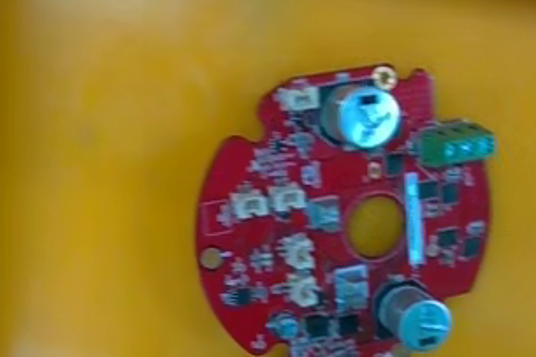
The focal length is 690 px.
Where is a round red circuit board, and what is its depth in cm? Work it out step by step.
Pixel: (253, 218)
Opposite edges: (234, 336), (434, 119)
Size in the image = sqrt((434 - 234)^2 + (336 - 119)^2) = 295 px
Physical size ≈ 8.5 cm
Depth = focal length * physical size / size in the image = 690 * 8.5 / 295 = 19.9 cm
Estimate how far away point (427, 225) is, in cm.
20.7
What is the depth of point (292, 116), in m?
0.19
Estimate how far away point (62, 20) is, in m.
0.19
